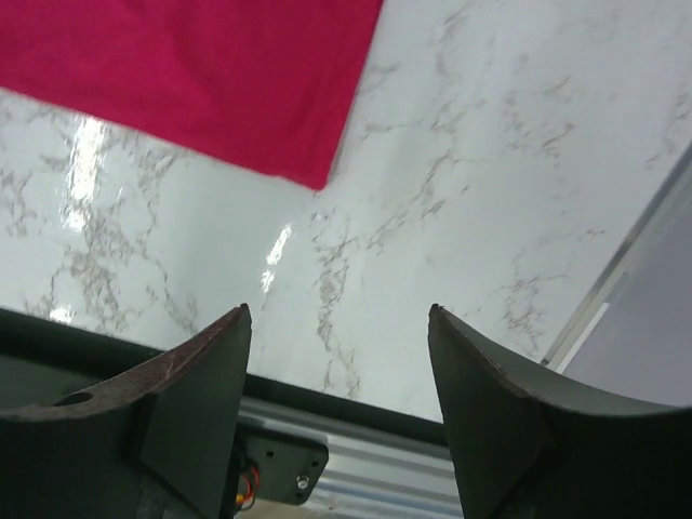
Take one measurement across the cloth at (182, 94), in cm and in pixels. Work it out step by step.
Physical size ~ 18.4 cm
Opposite edges: (27, 94), (354, 94)
Size in pixels = 354 - 27 = 327 px
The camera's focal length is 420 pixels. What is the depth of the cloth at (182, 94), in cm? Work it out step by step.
Depth = focal length * physical size / size in pixels = 420 * 18.4 / 327 = 23.6 cm
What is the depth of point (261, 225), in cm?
28.0
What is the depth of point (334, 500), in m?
0.386
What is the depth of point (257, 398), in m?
0.337
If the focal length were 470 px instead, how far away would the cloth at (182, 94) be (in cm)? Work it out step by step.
Depth = focal length * physical size / size in pixels = 470 * 18.4 / 327 = 26.4 cm
